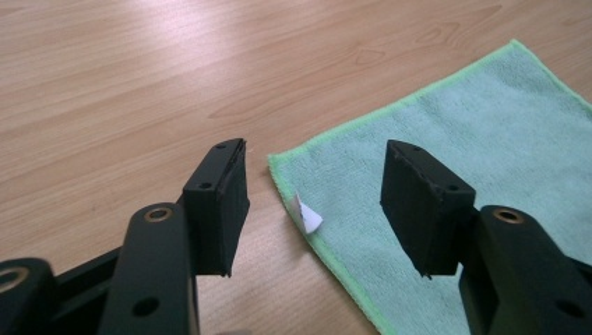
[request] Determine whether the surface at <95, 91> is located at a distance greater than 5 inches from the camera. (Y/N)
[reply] Y
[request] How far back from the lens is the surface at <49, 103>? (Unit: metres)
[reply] The camera is 0.19 metres from the surface at <49, 103>.
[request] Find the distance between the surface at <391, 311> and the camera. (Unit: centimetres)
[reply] 15 centimetres, roughly.
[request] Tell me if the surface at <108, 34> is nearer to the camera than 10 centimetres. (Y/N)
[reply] N
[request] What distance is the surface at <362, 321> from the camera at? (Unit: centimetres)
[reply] Around 15 centimetres.
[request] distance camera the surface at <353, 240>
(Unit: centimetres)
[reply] It's roughly 17 centimetres from the lens.
